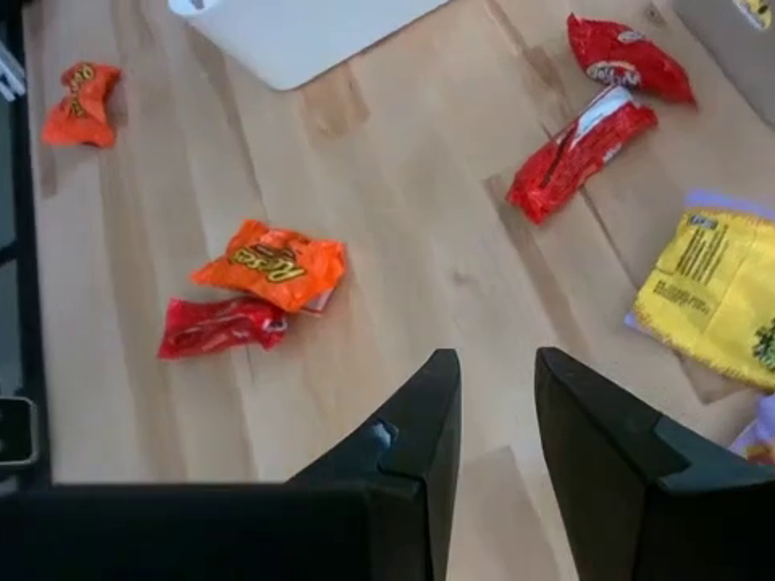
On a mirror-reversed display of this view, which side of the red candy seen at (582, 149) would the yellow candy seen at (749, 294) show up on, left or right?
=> left
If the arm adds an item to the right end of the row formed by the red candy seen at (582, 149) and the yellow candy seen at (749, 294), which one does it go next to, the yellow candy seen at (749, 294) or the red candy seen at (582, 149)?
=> the yellow candy
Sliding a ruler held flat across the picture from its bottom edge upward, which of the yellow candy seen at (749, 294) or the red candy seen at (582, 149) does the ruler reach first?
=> the yellow candy
